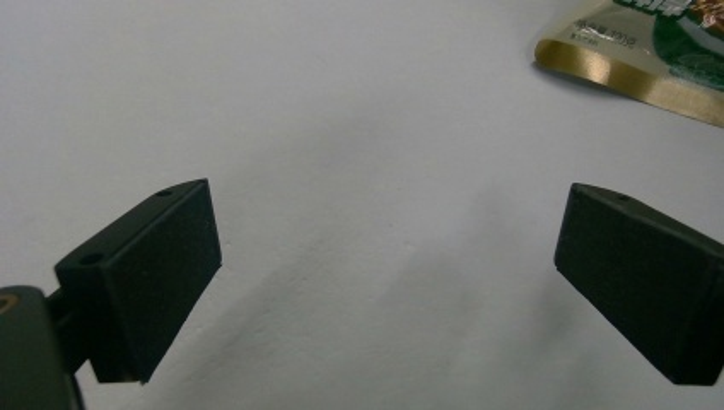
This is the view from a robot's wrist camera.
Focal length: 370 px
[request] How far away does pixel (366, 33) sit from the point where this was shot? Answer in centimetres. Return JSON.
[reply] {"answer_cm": 17.6}
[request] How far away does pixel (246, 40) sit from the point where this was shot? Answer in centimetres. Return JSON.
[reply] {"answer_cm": 17.6}
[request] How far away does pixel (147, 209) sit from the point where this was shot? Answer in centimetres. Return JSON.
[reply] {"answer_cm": 7.6}
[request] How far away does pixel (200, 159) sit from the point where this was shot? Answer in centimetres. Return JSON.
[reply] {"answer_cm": 14.4}
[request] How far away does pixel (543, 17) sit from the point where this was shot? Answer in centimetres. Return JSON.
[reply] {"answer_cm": 17.7}
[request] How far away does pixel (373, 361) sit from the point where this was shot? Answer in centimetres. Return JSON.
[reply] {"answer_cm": 10.7}
